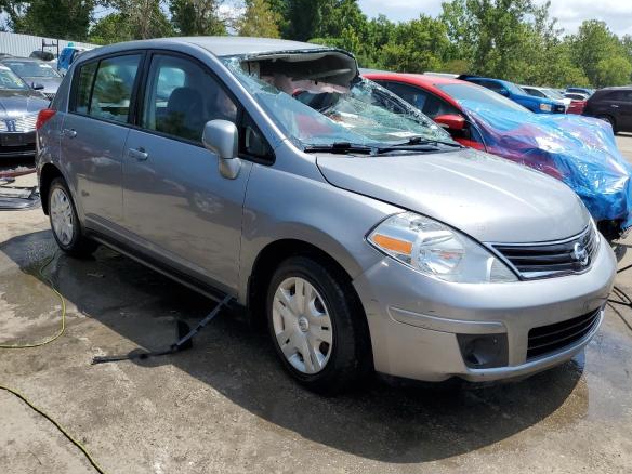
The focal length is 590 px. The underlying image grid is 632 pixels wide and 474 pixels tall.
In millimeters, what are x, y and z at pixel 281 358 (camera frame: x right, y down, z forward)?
(-178, 638, 3105)

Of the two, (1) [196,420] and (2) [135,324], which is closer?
(1) [196,420]

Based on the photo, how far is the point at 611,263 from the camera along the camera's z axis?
3.11 m

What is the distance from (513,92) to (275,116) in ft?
51.5

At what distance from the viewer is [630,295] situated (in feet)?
15.4

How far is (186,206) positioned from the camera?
3.41 metres

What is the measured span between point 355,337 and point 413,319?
0.34 metres

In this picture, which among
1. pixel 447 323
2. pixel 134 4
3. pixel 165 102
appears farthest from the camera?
pixel 134 4

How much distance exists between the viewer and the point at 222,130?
3.02m

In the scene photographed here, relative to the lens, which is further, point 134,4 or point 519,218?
point 134,4

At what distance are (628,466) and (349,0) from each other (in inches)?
2402

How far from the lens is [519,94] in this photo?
17072 millimetres

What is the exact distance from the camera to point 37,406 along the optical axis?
2854 millimetres

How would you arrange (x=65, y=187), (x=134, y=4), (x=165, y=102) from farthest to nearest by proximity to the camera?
(x=134, y=4) → (x=65, y=187) → (x=165, y=102)

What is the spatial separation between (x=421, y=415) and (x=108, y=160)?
2.64 m

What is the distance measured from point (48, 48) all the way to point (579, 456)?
36.1m

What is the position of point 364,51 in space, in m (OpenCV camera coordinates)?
(3.68, -14.18, 44.99)

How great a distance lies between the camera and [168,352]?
3368 mm

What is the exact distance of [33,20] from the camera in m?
39.4

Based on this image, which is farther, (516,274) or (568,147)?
(568,147)

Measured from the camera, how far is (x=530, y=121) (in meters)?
6.03

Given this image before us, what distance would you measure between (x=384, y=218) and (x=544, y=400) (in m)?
1.37

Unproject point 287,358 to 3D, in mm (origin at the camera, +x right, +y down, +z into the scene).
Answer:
(-148, 628, 3057)
